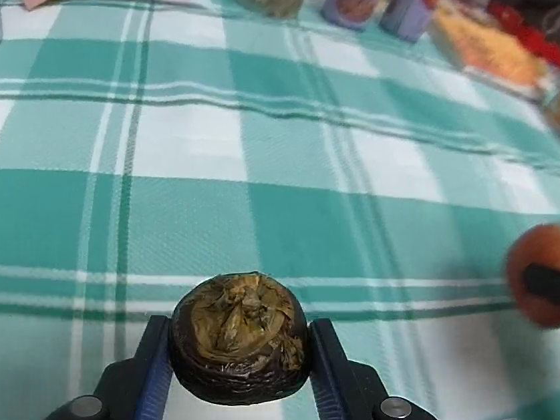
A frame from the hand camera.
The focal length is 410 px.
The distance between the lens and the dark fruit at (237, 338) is 3.9 inches.
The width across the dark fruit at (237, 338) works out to 1.5 inches.
